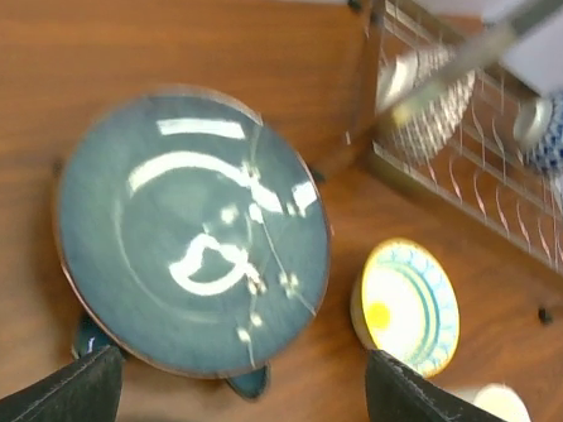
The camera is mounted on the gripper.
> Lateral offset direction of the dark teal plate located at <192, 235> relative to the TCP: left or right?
left
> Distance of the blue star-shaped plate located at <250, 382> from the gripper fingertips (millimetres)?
225 millimetres
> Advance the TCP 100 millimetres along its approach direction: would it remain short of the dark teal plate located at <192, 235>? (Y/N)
Y
